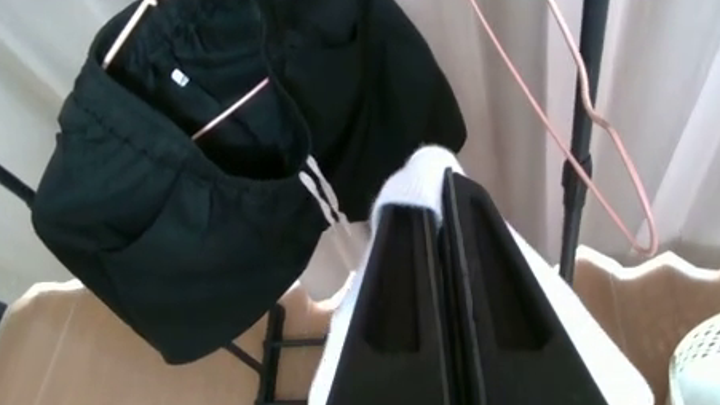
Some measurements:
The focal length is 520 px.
<question>How far into the scene is the surface at (500, 2), counting from the camera?
a: 1032mm
b: 1513mm
c: 704mm
d: 2219mm</question>
<answer>c</answer>
<question>Which lies at a shorter distance from the camera: the surface at (312, 319) or the surface at (653, 0)?
a: the surface at (312, 319)
b: the surface at (653, 0)</question>
<answer>b</answer>
<question>Report the point-to-point distance between the surface at (58, 302) and the surface at (653, 0).
a: 1932mm
b: 1262mm
c: 2958mm
d: 824mm</question>
<answer>a</answer>
<question>Looking at this photo, is the surface at (556, 179) or the surface at (197, 53) farther from where the picture was taken?
a: the surface at (556, 179)
b: the surface at (197, 53)</question>
<answer>a</answer>
<question>closer one? the surface at (270, 235) / the surface at (58, 302)
a: the surface at (270, 235)
b: the surface at (58, 302)</question>
<answer>a</answer>
<question>Please compute the straight-line distance between the surface at (197, 53) and the surface at (500, 2).
a: 278mm
b: 411mm</question>
<answer>b</answer>
